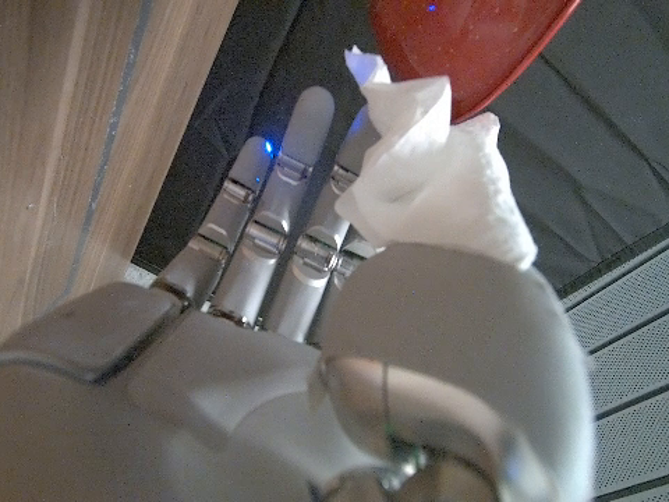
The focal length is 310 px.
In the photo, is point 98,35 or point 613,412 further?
point 613,412

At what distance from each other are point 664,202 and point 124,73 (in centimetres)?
86.5

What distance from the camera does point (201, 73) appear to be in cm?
48.2

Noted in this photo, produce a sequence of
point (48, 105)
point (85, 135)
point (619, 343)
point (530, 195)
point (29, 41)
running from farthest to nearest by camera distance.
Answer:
point (619, 343)
point (530, 195)
point (85, 135)
point (48, 105)
point (29, 41)

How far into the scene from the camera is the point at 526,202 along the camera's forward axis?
0.635 meters

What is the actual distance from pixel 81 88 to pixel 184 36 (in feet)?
0.567

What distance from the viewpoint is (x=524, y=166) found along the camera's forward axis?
1.962 feet

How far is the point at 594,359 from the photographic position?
1.267 metres

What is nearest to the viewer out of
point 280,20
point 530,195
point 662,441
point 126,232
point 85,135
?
point 85,135

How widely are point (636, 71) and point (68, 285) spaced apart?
34.84 inches

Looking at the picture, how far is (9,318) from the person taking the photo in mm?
304

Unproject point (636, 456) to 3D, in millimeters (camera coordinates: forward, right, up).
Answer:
(1103, 972, -621)

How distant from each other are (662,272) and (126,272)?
1.764m

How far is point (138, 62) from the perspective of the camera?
0.291 meters

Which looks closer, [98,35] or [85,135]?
[98,35]

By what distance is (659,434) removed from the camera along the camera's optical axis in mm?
1094

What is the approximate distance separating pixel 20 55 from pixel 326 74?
42.4 centimetres

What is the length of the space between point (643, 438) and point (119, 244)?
63.86 inches

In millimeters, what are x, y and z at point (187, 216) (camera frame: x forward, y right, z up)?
(673, -335, 71)

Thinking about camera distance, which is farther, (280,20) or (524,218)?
(524,218)

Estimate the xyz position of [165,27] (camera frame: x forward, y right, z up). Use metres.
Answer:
(0.306, -0.173, 0.211)

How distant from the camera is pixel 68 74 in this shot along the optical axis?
0.212 metres

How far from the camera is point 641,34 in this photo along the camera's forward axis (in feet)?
1.618
